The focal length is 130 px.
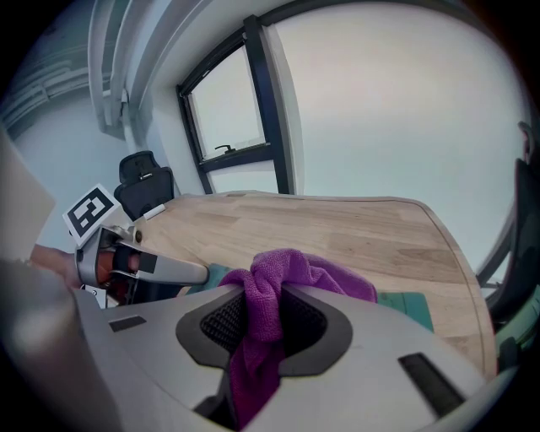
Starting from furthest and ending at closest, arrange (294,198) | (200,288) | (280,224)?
1. (294,198)
2. (280,224)
3. (200,288)

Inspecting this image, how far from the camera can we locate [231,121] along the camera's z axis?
77.5 cm

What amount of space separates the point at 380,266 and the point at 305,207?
219 millimetres

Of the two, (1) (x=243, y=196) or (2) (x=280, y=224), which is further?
(1) (x=243, y=196)

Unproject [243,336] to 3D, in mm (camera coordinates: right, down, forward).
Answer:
(-21, 94, 82)

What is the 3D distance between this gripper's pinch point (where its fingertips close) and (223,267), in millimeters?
75

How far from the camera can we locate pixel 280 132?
58.0cm

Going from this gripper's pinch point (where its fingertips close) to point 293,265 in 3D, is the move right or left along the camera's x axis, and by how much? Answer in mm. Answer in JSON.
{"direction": "right", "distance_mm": 27}

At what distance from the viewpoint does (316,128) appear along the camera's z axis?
0.563 meters

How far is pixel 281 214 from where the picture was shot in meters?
0.320

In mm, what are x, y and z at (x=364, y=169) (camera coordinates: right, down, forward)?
(495, -269, 535)

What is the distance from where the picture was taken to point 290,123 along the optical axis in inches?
24.26

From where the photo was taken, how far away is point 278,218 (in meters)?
0.310

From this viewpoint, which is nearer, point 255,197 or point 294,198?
point 294,198

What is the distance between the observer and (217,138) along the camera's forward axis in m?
0.918

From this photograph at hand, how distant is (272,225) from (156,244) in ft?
1.187

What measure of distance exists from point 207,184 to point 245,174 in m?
0.539

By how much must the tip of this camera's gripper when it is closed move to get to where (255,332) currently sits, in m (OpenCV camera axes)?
(-0.003, 0.031, -0.028)

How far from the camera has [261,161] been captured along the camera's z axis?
80.4cm

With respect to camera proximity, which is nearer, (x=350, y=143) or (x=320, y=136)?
(x=350, y=143)

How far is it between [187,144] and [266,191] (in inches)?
35.55

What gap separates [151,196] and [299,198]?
112.9 centimetres

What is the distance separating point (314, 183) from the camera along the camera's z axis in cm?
74.1

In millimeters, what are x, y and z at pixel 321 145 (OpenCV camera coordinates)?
(288, -411, 598)

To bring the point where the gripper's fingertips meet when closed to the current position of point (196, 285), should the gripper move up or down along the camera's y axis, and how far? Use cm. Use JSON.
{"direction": "down", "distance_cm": 2.7}

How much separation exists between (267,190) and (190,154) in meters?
0.851

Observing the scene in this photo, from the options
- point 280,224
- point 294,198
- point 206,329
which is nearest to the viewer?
point 206,329
